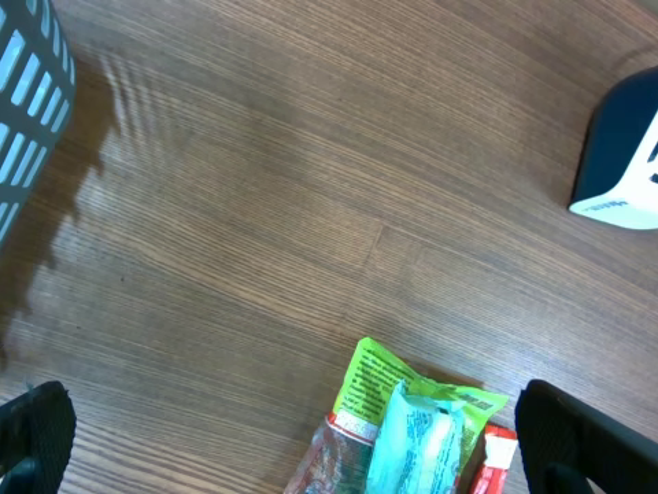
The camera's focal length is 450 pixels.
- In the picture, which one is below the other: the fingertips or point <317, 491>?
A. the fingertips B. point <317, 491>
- B. point <317, 491>
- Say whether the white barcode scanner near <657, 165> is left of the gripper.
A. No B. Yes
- A. No
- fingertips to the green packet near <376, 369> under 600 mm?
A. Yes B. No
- A. Yes
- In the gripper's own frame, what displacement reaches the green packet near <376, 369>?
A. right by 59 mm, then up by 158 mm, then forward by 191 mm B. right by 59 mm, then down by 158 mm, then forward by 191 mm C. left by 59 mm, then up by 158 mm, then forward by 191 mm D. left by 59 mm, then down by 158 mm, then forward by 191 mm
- B. right by 59 mm, then down by 158 mm, then forward by 191 mm
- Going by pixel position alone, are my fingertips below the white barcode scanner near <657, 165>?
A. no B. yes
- B. yes
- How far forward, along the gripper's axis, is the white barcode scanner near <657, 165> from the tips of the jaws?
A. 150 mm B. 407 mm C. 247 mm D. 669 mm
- C. 247 mm
